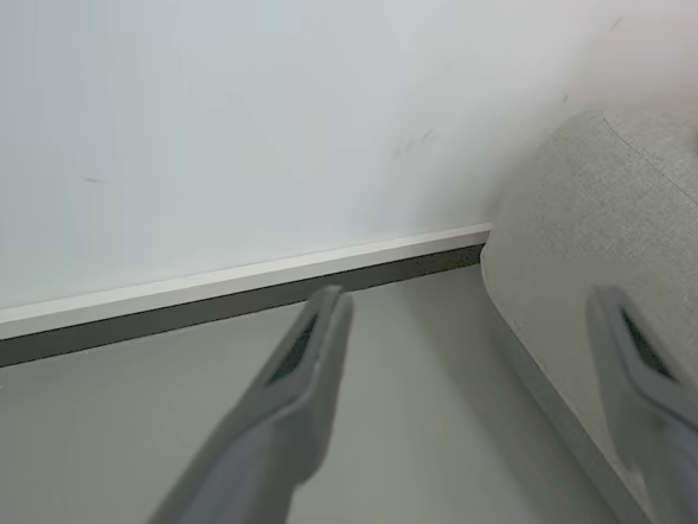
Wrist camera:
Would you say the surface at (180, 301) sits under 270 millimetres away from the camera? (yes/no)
no
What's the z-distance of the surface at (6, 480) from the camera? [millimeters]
523
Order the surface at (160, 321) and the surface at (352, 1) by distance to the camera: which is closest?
surface at (352, 1)
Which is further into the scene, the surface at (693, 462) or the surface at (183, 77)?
surface at (183, 77)
